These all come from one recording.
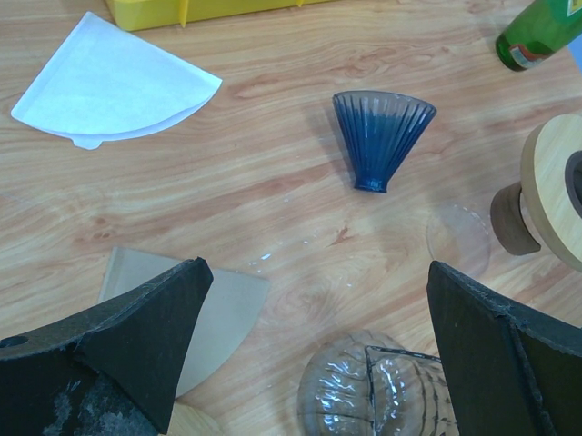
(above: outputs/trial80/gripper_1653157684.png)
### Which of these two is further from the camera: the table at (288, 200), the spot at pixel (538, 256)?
spot at pixel (538, 256)

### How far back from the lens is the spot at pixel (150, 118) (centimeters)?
31.4

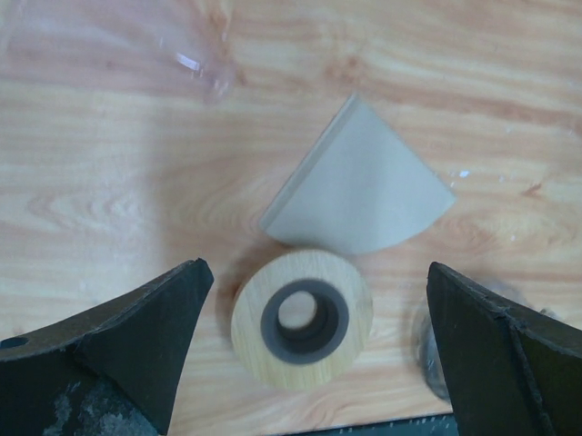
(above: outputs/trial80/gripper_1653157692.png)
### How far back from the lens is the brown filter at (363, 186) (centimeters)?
28.7

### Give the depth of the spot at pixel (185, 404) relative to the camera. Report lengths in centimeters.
27.8

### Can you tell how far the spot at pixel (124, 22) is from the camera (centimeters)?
23.5

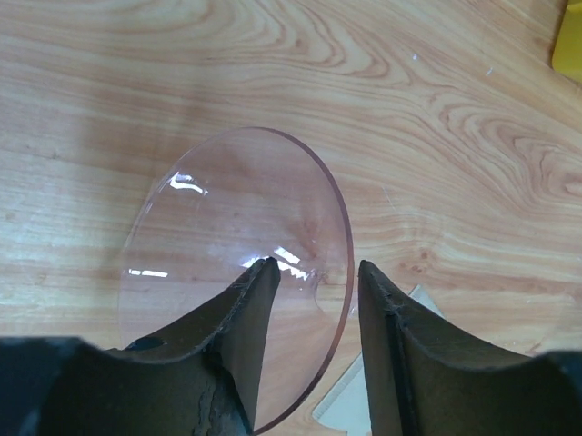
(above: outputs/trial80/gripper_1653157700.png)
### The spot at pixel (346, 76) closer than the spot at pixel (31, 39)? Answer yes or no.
No

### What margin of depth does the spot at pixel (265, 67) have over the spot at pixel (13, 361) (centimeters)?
15.6

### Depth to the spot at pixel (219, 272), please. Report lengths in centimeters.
20.4

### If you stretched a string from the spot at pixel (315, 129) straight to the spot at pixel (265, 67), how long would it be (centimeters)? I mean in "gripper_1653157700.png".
4.0

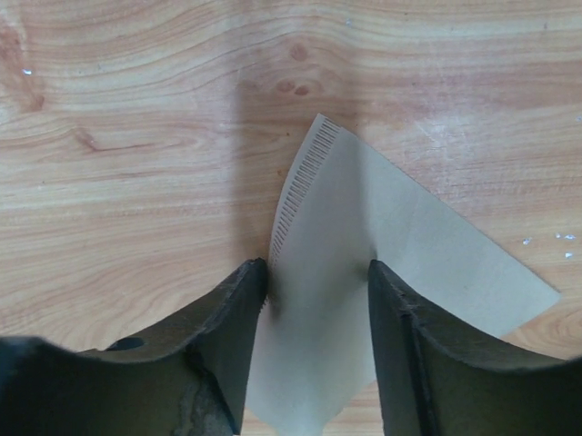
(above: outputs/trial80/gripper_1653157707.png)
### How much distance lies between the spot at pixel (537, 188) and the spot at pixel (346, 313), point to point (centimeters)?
8.4

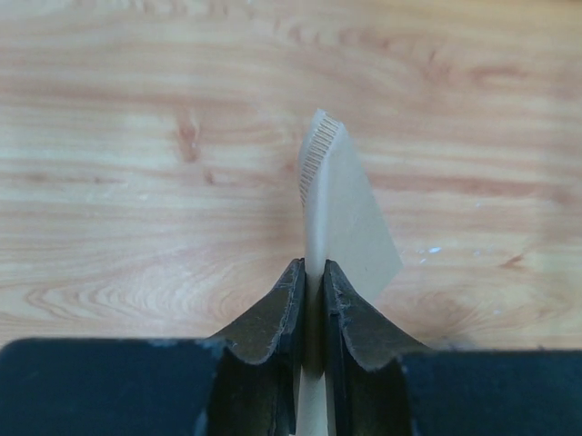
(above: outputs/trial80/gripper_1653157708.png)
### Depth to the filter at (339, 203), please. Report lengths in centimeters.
14.2

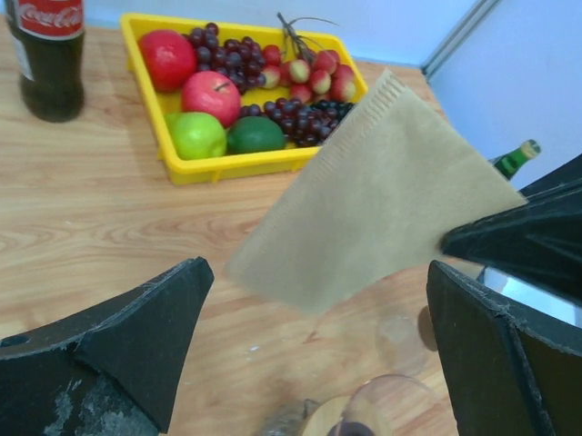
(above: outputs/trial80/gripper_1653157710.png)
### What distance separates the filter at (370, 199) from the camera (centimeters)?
16.3

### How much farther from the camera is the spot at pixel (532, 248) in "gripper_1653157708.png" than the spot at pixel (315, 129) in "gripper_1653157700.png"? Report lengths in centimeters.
11.6

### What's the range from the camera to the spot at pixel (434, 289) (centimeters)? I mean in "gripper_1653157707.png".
14.9

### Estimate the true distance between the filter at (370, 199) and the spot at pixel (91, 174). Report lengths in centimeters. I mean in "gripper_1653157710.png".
40.6

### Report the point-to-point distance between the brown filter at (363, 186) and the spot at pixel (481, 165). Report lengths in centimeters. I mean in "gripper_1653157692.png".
10.7

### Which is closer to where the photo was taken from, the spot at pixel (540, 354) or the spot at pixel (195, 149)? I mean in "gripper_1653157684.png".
spot at pixel (540, 354)

